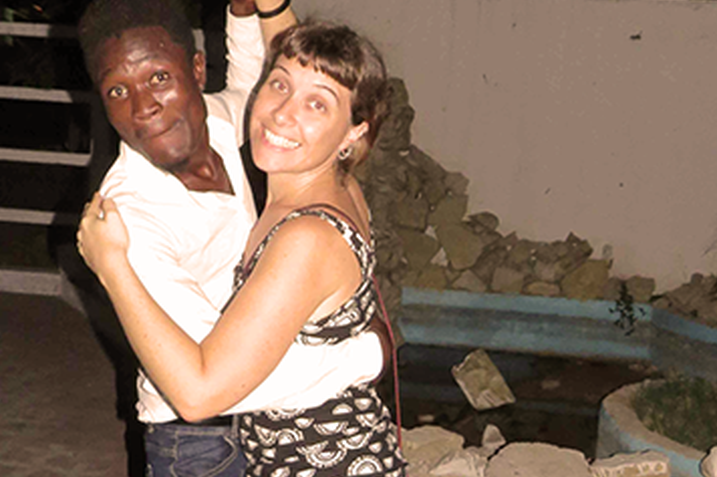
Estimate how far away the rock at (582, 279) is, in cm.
862.5
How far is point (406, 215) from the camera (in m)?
8.72
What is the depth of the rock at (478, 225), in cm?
889.1
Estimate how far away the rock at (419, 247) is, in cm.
878.1
